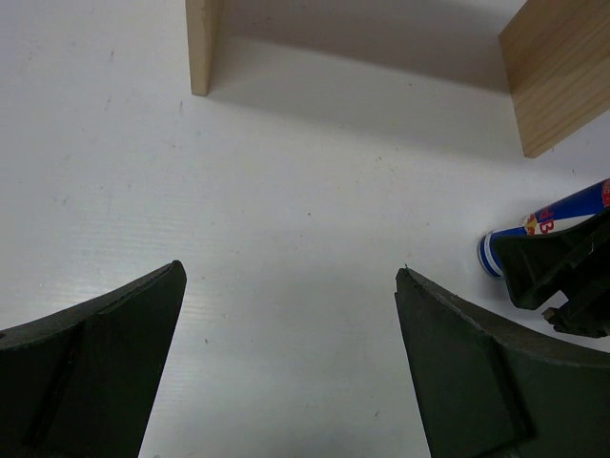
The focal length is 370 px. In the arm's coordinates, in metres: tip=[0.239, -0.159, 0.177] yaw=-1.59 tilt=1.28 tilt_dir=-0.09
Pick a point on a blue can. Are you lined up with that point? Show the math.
Blue can: pixel (562, 215)
Where the gripper would land if it went straight down: (243, 330)
Offset right in the image: about 0.246 m
Offset up in the image: about 0.093 m
Image right, in the arm's axes = (cos(yaw), sin(yaw)) = (cos(-1.59), sin(-1.59)) = (-0.019, -1.000)
Image up, in the arm's axes = (-sin(yaw), cos(yaw)) = (1.000, -0.019)
Move = offset right * image right + offset up * image up = 0.246 * (-0.019, -1.000) + 0.093 * (1.000, -0.019) = (0.088, -0.248) m
Target = tip + move = (0.239, -0.159) + (0.088, -0.248) = (0.327, -0.407) m
Length of the move = sqrt(0.088^2 + (-0.248)^2) = 0.263 m
Lined up (within 0.02 m)? 0.263 >= 0.02, so no
